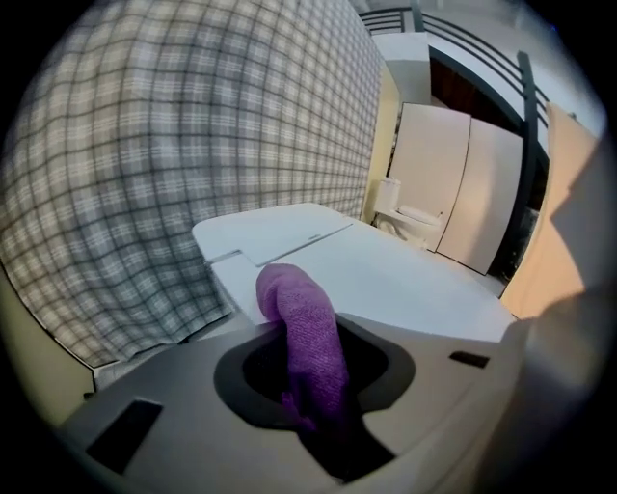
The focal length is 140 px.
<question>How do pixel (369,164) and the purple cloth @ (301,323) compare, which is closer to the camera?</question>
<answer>the purple cloth @ (301,323)</answer>
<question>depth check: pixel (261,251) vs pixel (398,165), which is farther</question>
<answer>pixel (398,165)</answer>
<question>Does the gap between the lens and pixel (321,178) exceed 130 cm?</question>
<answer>no</answer>
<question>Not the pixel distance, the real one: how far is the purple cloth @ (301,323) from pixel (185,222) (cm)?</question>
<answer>40.4 cm</answer>
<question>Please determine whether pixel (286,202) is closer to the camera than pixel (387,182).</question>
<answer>yes</answer>
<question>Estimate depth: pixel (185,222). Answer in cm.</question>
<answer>30.8 cm</answer>
